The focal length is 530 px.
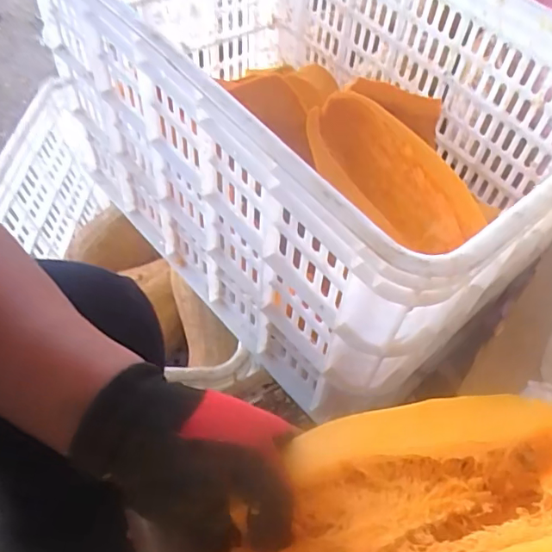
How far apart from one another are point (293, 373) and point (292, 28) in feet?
1.676

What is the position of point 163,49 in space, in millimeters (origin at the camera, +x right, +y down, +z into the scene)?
(-76, -158, 384)

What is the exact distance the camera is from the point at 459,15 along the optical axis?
21.21 inches

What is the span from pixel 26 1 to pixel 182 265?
1.399 metres

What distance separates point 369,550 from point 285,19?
70.6cm

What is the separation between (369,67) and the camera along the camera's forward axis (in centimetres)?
69.4

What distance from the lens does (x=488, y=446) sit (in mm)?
289

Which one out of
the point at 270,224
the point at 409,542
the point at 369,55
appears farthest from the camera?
the point at 369,55

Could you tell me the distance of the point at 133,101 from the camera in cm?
51.0

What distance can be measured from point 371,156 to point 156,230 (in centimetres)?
26.5

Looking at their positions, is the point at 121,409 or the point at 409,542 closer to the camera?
the point at 409,542

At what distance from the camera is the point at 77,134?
946 millimetres

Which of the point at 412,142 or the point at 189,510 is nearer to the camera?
the point at 189,510

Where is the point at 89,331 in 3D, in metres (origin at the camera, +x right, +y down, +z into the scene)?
(-0.112, 0.034, 0.342)

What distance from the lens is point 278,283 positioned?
0.453 meters

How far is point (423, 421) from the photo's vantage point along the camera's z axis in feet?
1.001

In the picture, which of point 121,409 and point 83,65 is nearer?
point 121,409

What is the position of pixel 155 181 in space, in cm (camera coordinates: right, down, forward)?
(-11.9, -9.6, 55.9)

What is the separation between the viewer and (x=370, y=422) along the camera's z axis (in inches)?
12.43

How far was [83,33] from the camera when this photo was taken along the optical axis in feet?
1.643

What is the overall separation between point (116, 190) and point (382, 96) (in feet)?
1.117

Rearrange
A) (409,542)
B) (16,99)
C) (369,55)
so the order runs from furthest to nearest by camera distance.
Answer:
(16,99) → (369,55) → (409,542)
